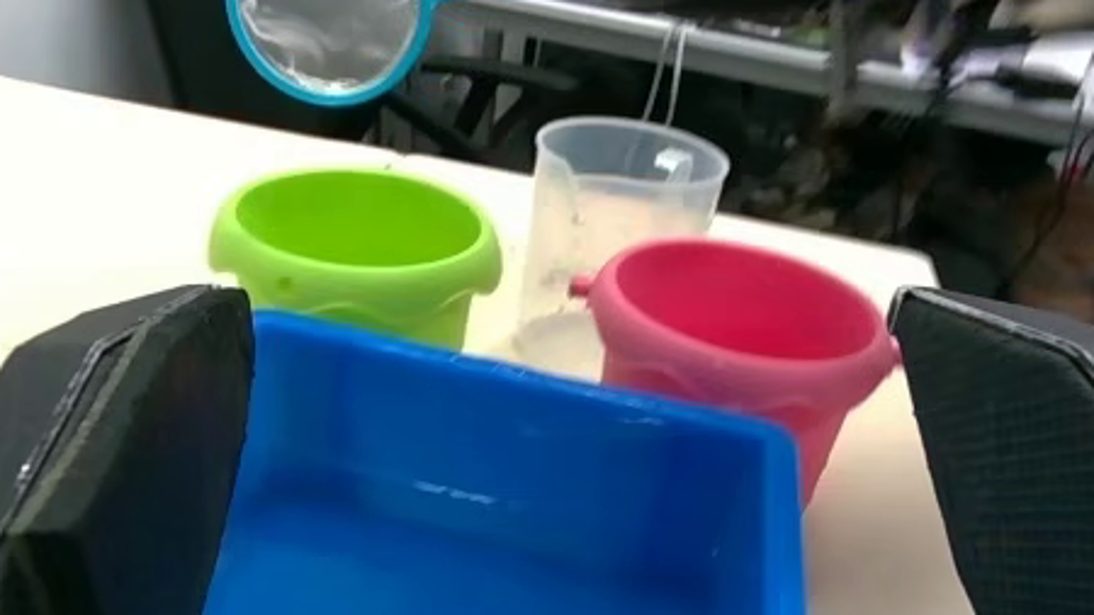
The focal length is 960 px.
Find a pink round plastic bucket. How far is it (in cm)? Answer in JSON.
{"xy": [684, 307], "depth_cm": 39.6}
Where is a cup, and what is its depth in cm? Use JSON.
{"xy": [358, 234], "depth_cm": 40.5}
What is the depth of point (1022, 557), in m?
0.075
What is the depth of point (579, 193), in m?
0.401
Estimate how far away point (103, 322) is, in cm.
7.7
